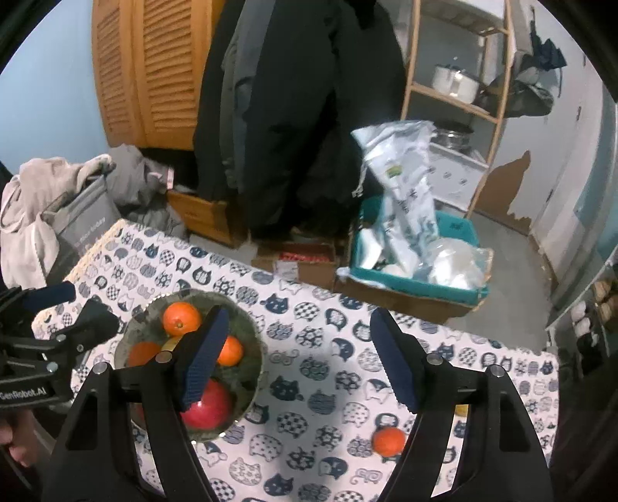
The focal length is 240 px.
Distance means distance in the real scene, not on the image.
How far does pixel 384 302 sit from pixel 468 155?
0.558m

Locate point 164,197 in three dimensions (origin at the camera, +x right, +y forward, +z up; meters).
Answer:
(-0.571, 0.883, 0.224)

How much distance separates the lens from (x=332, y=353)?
31.9cm

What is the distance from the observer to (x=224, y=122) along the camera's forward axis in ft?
1.587

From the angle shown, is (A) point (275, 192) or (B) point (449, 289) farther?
(A) point (275, 192)

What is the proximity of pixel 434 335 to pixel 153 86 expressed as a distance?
101.3 centimetres

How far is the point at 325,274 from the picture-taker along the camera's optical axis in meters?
0.732

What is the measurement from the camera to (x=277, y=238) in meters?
0.864

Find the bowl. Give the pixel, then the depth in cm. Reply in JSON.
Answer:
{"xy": [249, 336], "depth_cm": 32.2}

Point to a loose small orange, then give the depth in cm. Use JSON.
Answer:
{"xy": [388, 440], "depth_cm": 21.3}

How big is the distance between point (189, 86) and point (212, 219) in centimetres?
49.8

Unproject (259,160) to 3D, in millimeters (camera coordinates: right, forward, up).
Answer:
(-84, 484, 193)

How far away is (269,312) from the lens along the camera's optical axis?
14.85 inches

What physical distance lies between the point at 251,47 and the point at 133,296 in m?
0.569

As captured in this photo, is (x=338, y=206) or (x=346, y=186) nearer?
(x=346, y=186)

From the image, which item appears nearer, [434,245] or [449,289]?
[449,289]

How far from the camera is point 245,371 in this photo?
30.6 centimetres

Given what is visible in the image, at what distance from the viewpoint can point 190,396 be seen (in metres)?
0.064

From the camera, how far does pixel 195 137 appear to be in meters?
0.559
